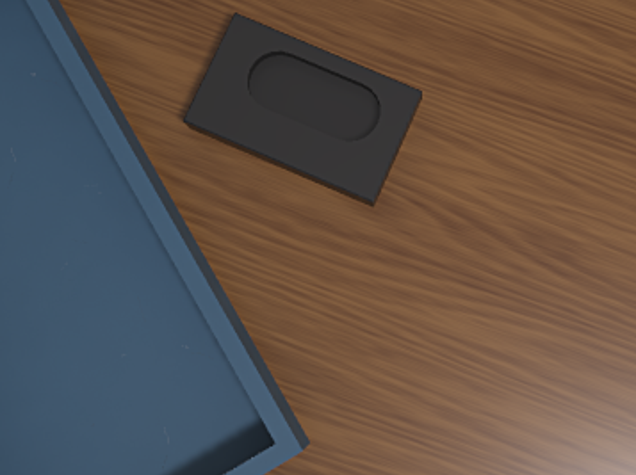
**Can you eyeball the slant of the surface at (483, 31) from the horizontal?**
~0 deg

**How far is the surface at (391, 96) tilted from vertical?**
~90 deg

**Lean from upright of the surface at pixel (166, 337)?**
~90 deg

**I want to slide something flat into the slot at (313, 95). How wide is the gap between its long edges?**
~2 centimetres

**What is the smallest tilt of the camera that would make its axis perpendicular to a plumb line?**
~81 deg

